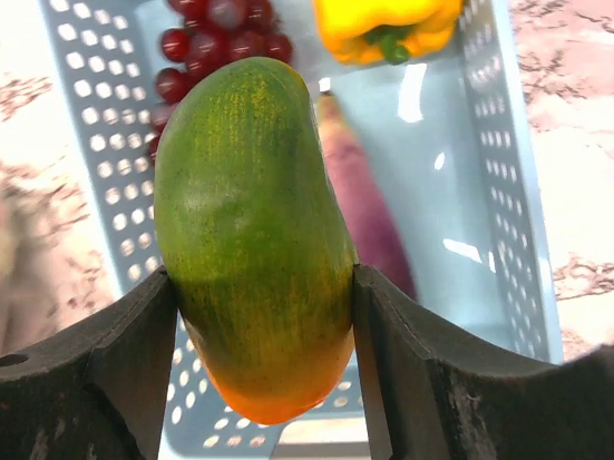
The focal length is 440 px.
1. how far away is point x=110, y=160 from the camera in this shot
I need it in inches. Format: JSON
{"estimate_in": 9.4}
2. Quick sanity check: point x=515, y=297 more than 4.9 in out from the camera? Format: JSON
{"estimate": true}
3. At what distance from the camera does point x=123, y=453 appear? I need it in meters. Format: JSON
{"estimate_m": 0.085}
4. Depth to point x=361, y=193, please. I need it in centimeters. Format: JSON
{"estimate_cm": 25.6}
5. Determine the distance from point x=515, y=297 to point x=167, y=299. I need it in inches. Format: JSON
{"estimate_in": 7.4}
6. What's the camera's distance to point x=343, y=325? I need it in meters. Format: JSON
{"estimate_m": 0.134}
